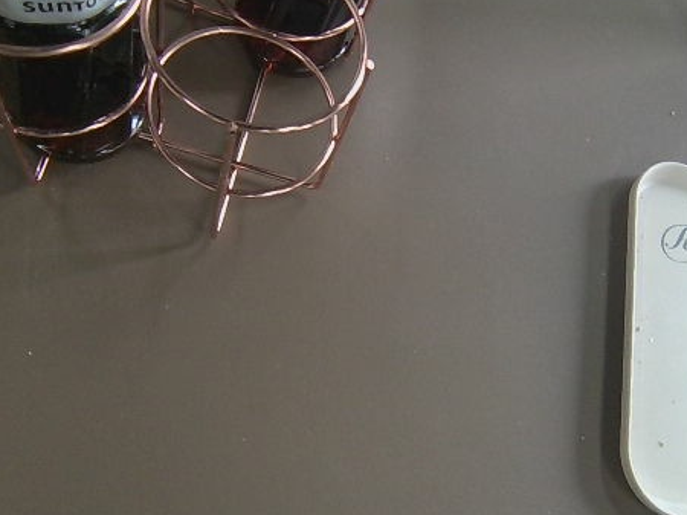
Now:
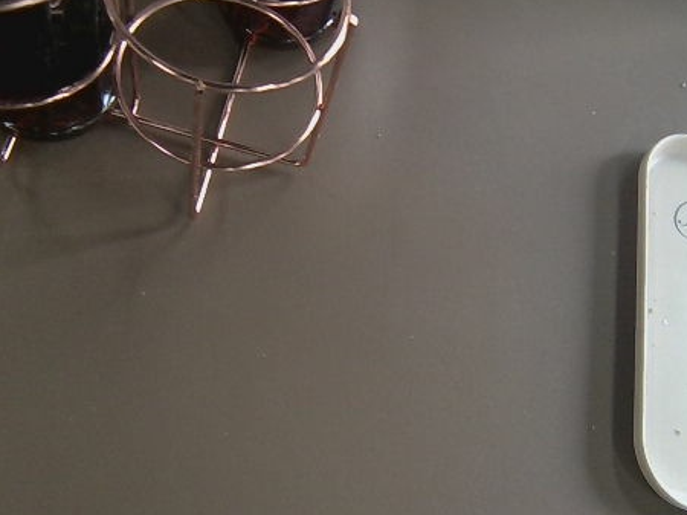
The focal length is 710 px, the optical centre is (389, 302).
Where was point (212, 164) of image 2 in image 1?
[232, 190]
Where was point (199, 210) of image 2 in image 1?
[219, 229]
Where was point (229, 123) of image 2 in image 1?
[247, 145]
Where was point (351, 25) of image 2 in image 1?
[368, 69]
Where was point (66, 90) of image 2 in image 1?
[101, 121]
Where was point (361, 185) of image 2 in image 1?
[369, 207]
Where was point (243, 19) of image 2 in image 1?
[261, 48]
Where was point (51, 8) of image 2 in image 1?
[92, 48]
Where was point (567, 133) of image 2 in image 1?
[563, 159]
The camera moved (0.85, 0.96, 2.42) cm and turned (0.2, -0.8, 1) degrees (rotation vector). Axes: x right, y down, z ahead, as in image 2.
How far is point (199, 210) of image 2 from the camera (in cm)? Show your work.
Match in image 1: (219, 229)
Lens distortion: small
With the camera's turn undone = (219, 229) rotated by (-0.2, 0.8, -1) degrees = (228, 235)
Shift in x = 228 − 199 = 29 px
Pixels from centre = 228 − 389 = -161 px
Depth = (focal length × move right − pixels from centre × move ahead) / shift = (710 × 0.85 − (-161) × 2.42) / 29 = (603.5 − (-389.62)) / 29 = 993.12 / 29 = 34.2 cm
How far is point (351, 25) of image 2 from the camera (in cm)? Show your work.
Match in image 1: (368, 69)
Lens distortion: small
With the camera's turn undone = (368, 69) rotated by (-0.2, 0.8, -1) degrees = (374, 72)
Shift in y = 72 − 25 = 47 px
Pixels from centre = 72 − 302 = -230 px
Depth = (focal length × move down − pixels from centre × move ahead) / shift = (710 × 0.96 − (-230) × 2.42) / 47 = (681.6 − (-556.6)) / 47 = 1238.2 / 47 = 26.3 cm
